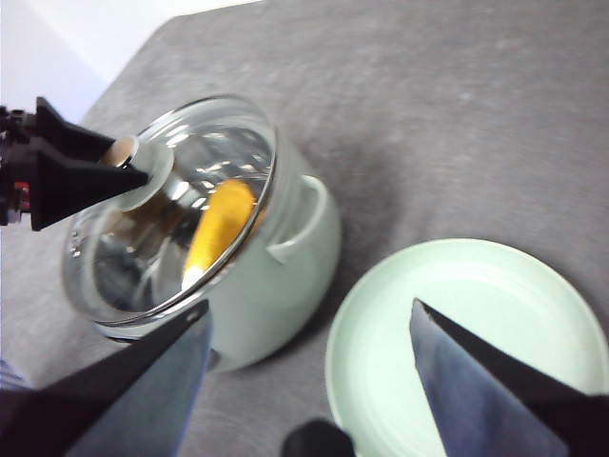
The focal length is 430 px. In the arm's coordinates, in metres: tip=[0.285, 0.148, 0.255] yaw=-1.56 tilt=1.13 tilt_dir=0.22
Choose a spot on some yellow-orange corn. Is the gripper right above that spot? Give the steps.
Yellow-orange corn: pixel (224, 224)
Going straight down, the gripper lands: below the picture
Error right in the picture ≈ -0.161 m
Error up in the picture ≈ 0.216 m
Picture right, in the arm's axes = (cos(yaw), sin(yaw)) = (cos(-1.56), sin(-1.56)) = (0.011, -1.000)
Picture up, in the arm's axes = (-sin(yaw), cos(yaw)) = (1.000, 0.011)
Move = error right * picture right + error up * picture up = -0.161 * (0.011, -1.000) + 0.216 * (1.000, 0.011) = (0.214, 0.163) m
Goal = tip + move = (0.285, 0.148) + (0.214, 0.163) = (0.499, 0.311) m
Distance to move = sqrt(0.214^2 + 0.163^2) = 0.269 m
Lined up (within 0.02 m)? 0.269 >= 0.02, so no
